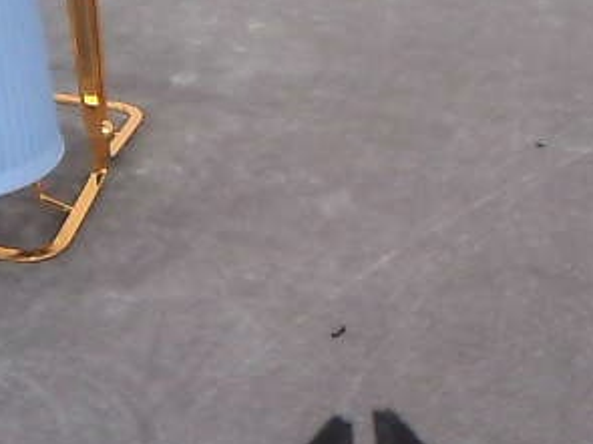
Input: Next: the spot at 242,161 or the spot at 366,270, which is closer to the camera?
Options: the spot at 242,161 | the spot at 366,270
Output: the spot at 366,270
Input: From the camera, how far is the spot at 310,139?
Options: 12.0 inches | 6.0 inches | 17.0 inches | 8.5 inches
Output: 17.0 inches
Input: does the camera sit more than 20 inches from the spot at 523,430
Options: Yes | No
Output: No
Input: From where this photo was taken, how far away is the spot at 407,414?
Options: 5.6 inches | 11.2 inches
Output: 11.2 inches
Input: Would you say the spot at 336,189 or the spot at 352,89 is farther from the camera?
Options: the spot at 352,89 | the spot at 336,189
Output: the spot at 352,89
